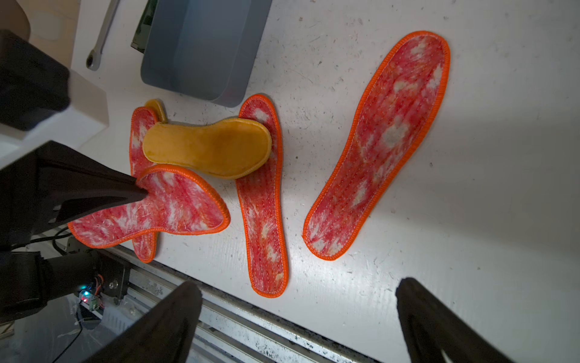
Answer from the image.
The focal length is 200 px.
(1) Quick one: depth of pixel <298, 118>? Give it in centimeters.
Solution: around 25.7 centimeters
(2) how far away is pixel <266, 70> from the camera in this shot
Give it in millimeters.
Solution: around 279 millimeters
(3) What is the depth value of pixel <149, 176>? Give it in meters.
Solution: around 0.193 meters
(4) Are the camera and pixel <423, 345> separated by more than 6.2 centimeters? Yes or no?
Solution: yes
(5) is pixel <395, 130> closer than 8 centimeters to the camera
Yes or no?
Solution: no
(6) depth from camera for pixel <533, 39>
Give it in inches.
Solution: around 7.0 inches
